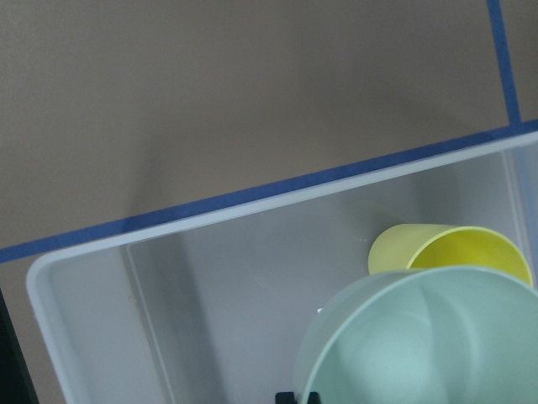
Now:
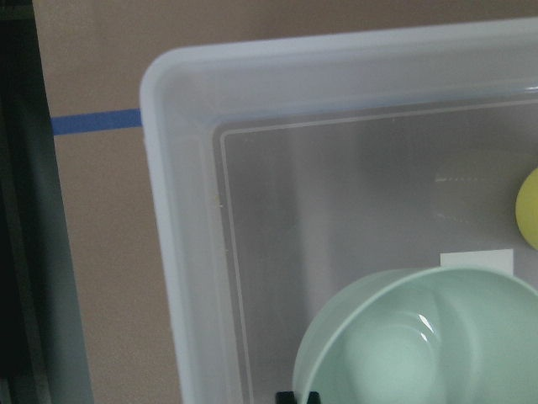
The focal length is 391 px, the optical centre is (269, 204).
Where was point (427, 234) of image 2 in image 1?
[304, 295]
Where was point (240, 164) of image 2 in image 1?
[146, 265]
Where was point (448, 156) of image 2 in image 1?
[311, 233]
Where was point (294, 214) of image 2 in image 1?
[196, 296]
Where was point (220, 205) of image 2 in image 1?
[135, 299]
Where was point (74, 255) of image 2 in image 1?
[24, 355]
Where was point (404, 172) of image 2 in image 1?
[278, 250]
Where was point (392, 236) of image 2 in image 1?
[277, 301]
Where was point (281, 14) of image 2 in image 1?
[159, 145]
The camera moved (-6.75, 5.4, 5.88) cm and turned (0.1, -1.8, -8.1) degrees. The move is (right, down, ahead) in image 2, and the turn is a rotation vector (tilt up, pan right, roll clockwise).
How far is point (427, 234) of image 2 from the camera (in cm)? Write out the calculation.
Same point in image 1: (304, 295)
Lens distortion: small
Without the rotation = (304, 295) rotated by (-0.1, 1.8, 8.1) degrees = (303, 301)
Parallax in x = 303 - 427 = -124 px
Pixels from centre = 303 - 269 = 34 px
Depth = (focal length × move right - pixels from centre × move ahead) / parallax = (391 × (-6.75) - 34 × 5.88) / (-124) = (-2639.25 - 199.92) / (-124) = -2839.17 / (-124) = 22.9 cm
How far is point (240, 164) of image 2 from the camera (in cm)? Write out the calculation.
Same point in image 1: (146, 265)
Lens distortion: small
Without the rotation = (146, 265) rotated by (-0.1, 1.8, 8.1) degrees = (152, 248)
Parallax in x = 152 - 240 = -88 px
Pixels from centre = 152 - 269 = -117 px
Depth = (focal length × move right - pixels from centre × move ahead) / parallax = (391 × (-6.75) - (-117) × 5.88) / (-88) = (-2639.25 - (-687.96)) / (-88) = -1951.29 / (-88) = 22.2 cm
